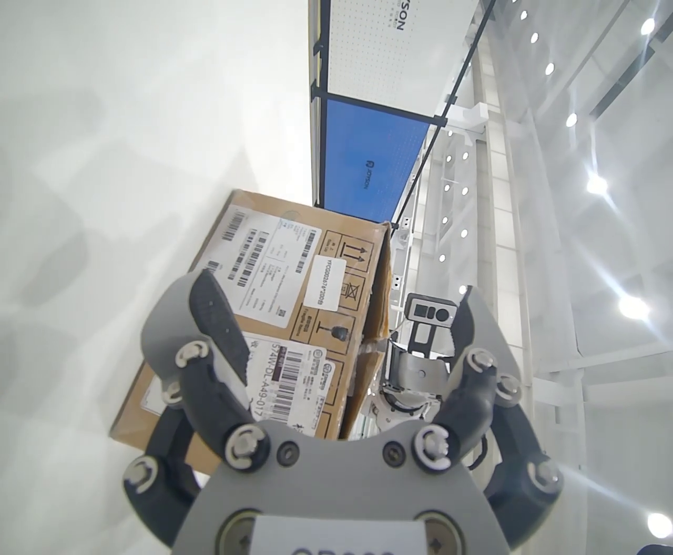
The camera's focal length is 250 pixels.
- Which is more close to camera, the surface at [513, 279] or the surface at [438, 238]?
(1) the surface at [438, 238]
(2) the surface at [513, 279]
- (2)
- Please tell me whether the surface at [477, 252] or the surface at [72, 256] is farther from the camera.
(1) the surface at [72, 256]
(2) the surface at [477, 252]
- (2)
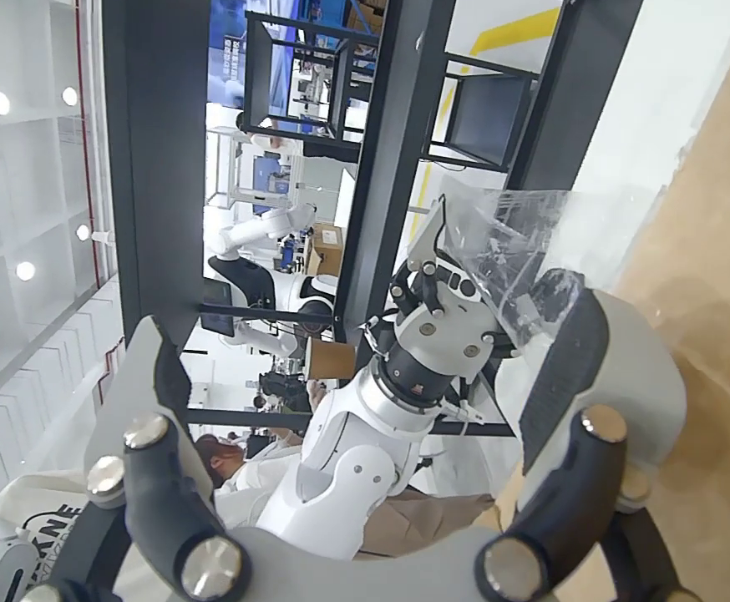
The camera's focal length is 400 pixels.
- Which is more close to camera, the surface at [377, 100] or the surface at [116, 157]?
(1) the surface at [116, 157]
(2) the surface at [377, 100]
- (1)
